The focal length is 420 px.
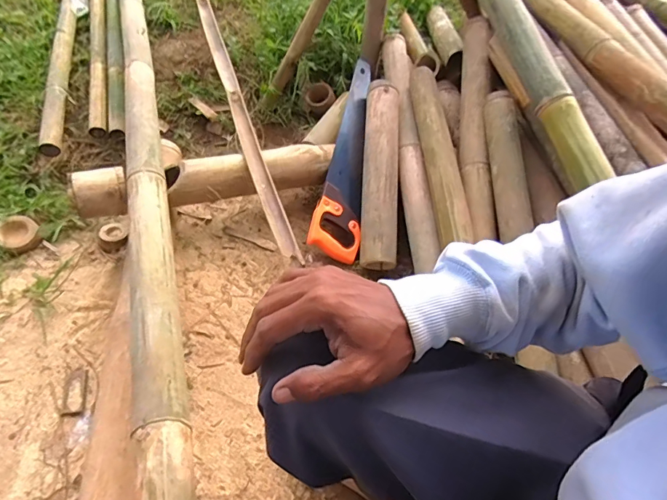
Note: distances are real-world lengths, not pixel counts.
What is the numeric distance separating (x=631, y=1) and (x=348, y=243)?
108.2cm

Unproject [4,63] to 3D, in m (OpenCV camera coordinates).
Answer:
(-0.837, -0.474, 1.072)

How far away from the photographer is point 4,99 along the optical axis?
3.380 feet

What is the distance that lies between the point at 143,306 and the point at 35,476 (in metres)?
0.291

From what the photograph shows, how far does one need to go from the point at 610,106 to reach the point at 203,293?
84.3cm

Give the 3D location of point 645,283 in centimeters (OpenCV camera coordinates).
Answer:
(19.1, 2.1, 25.9)

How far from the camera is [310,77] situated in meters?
1.164

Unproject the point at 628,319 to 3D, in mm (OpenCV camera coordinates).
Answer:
(192, 45, 275)

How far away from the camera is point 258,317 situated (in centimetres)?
31.6

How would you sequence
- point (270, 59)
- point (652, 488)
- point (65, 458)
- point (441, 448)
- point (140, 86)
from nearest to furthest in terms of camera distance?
point (652, 488) < point (441, 448) < point (65, 458) < point (140, 86) < point (270, 59)

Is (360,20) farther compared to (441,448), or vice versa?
(360,20)

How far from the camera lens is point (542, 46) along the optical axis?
834 mm

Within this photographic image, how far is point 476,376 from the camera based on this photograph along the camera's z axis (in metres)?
0.352

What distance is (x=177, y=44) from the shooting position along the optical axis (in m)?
1.212

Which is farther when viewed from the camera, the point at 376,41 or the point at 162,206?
the point at 376,41

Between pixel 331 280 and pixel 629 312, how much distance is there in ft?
0.646

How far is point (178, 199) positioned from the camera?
80.2 centimetres

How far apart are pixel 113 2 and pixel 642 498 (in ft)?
5.264

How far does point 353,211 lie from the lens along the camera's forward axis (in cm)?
91.4

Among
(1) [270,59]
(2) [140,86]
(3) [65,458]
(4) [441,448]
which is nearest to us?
(4) [441,448]

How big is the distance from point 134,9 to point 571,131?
1.132 metres

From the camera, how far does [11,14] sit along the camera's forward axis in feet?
3.823
